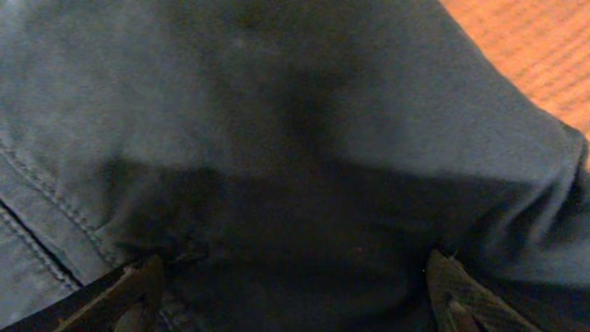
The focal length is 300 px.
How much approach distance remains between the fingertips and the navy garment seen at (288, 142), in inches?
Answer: 1.1 in
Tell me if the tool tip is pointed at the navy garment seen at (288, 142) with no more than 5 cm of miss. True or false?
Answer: true
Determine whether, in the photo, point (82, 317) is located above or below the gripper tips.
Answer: below
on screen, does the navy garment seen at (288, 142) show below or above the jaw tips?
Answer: above
